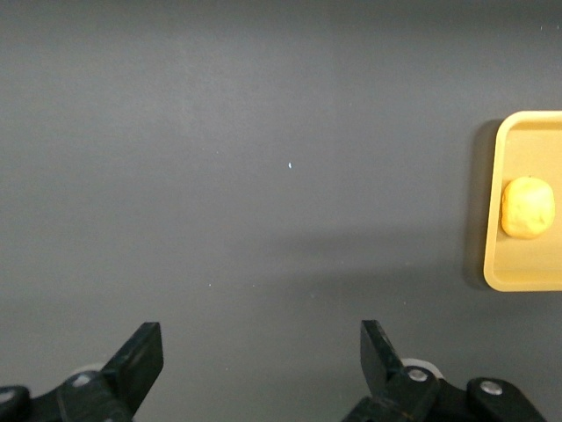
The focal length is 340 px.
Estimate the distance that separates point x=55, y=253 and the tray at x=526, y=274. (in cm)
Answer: 73.1 cm
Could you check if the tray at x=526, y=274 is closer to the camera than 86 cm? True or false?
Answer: true
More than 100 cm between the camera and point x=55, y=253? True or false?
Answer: false
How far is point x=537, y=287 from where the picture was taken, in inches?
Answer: 20.5 in
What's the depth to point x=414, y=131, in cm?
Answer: 49.9 cm
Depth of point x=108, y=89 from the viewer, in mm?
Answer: 476 mm
